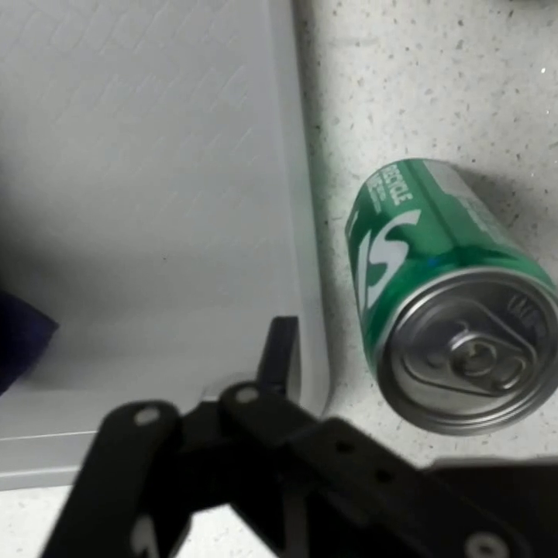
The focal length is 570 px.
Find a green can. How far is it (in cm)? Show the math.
Pixel: (452, 302)
Edge pixels: (362, 336), (528, 255)
Apparent span = √((528 - 362)² + (336 - 255)²) = 185 px
Real span ≈ 4.9 cm
Distance from the camera = focal length · real span / apparent span = 570 · 4.9 / 185 = 15.1 cm
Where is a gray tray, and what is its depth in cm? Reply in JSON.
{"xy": [153, 171], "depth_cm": 22.8}
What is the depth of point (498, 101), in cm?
22.4
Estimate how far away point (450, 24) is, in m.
0.21
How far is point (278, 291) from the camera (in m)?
0.26
